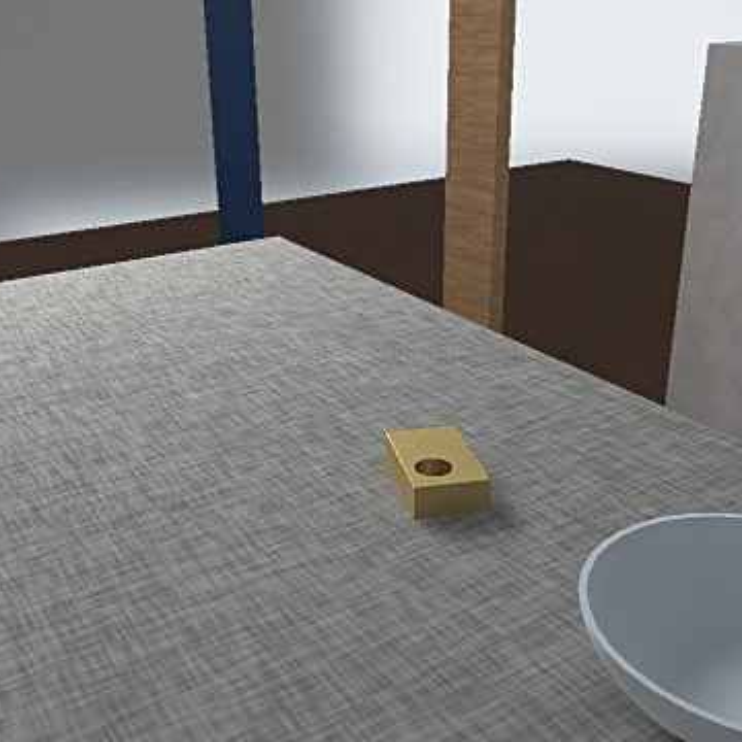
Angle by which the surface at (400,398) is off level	0°
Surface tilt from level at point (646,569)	58°
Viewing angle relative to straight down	67°
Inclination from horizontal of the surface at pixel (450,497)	90°
